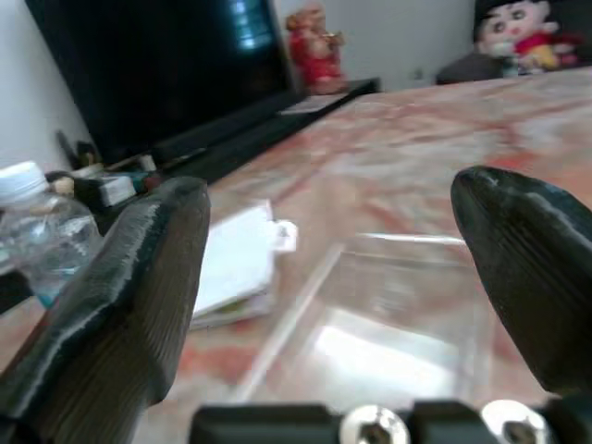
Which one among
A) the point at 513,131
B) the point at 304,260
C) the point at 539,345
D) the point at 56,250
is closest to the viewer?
the point at 539,345

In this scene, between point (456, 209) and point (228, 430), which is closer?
point (228, 430)

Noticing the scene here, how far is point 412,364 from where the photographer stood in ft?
0.740

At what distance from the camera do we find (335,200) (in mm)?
454

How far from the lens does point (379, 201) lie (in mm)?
422

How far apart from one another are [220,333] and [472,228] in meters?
0.239

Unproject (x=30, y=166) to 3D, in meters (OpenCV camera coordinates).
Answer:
(-0.165, -0.034, 0.232)

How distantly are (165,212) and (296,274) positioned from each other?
10.56 inches

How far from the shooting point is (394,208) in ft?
1.305

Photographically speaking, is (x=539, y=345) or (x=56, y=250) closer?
(x=539, y=345)

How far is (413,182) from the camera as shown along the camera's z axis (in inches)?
17.55

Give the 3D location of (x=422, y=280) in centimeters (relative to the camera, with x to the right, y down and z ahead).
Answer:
(9.8, 4.6, 28.9)

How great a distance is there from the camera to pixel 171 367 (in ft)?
0.238

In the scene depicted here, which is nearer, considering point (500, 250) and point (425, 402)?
point (425, 402)

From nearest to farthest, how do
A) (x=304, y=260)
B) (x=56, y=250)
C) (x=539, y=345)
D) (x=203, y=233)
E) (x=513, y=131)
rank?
(x=539, y=345) → (x=203, y=233) → (x=56, y=250) → (x=304, y=260) → (x=513, y=131)

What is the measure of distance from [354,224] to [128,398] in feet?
1.099

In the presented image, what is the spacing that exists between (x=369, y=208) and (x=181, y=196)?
13.75 inches

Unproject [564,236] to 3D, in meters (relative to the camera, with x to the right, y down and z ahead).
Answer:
(0.045, 0.003, 0.062)

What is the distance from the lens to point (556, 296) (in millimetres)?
64

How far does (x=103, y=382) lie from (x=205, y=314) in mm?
240

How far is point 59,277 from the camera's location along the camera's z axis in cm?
23.5

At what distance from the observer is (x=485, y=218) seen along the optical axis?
0.082m

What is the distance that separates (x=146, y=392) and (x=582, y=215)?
0.084 m
